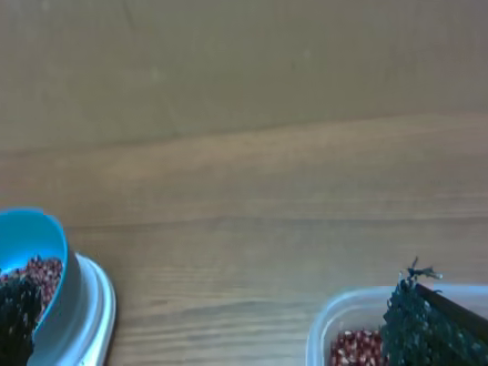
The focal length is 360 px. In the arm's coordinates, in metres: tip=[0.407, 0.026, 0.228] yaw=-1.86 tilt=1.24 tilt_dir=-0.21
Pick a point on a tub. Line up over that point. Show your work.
Tub: pixel (487, 295)
Going straight down, the gripper lands: below the picture
Gap right in the picture ≈ 0.140 m
Gap up in the picture ≈ 0.065 m
Picture right, in the arm's axes = (cos(yaw), sin(yaw)) = (cos(-1.86), sin(-1.86)) = (-0.285, -0.958)
Picture up, in the arm's axes = (-sin(yaw), cos(yaw)) = (0.958, -0.285)
Move = gap right × picture right + gap up × picture up = 0.140 × (-0.285, -0.958) + 0.065 × (0.958, -0.285) = (0.022, -0.153) m
Goal = tip + move = (0.407, 0.026) + (0.022, -0.153) = (0.429, -0.127) m
Length of the move = √(0.022² + (-0.153)²) = 0.155 m
Lined up already (within 0.02 m)? 0.155 ≥ 0.02, so no
